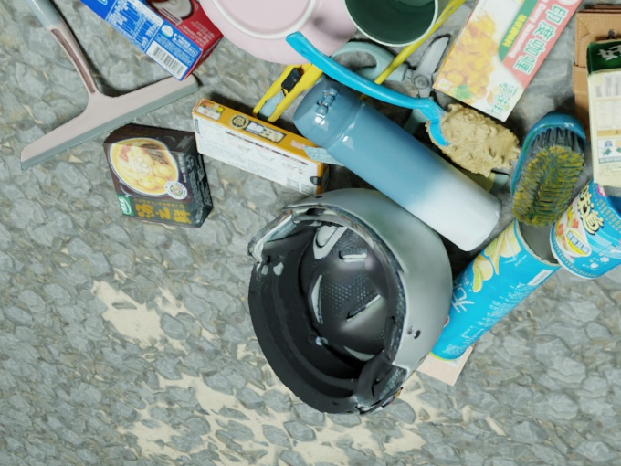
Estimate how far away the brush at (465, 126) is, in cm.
77.0
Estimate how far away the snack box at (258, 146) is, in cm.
91.6
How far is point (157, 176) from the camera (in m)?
0.969
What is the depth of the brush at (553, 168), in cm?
78.7
